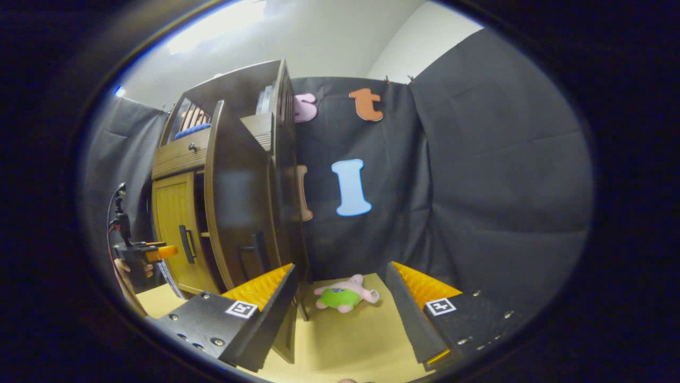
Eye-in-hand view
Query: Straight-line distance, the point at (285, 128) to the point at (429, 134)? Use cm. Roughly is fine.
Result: Around 78 centimeters.
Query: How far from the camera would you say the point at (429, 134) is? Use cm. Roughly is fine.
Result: Around 84 centimeters.
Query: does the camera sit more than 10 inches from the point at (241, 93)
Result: Yes.
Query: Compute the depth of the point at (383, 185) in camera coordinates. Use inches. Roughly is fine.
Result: Somewhere near 33 inches.
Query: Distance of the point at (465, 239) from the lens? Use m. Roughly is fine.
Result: Roughly 0.63 meters.
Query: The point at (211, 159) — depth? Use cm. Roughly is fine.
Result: 14 centimeters or so.
